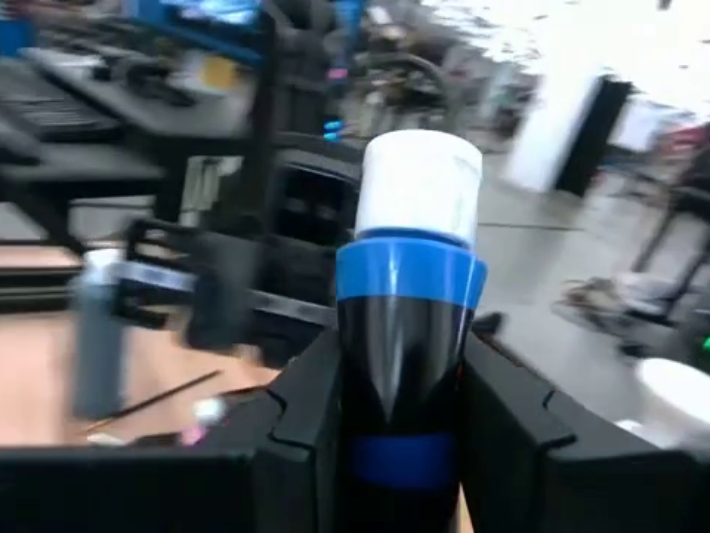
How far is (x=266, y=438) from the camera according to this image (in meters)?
0.060

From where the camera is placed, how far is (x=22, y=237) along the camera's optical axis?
0.653 m

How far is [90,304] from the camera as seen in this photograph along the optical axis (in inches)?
15.18

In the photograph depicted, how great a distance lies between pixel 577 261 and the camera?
4.489m

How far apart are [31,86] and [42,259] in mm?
586

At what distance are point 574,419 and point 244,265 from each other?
17.9 cm

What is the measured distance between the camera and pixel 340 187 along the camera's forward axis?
0.867 feet

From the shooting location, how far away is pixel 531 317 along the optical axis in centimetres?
310.8

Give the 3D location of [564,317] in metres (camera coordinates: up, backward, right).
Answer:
(-0.344, -3.253, 1.409)

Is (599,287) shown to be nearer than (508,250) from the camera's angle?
Yes

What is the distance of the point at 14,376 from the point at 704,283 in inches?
151.98

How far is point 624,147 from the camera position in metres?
5.143

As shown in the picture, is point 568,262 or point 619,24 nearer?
point 568,262

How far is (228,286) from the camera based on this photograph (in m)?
0.217

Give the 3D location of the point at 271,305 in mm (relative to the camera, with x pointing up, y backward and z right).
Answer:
(-21, -253, -44)

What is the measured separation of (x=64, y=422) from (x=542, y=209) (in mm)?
5622

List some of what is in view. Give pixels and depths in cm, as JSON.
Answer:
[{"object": "blue bottle", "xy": [406, 313], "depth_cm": 8.8}]

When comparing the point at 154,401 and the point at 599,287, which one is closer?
the point at 154,401
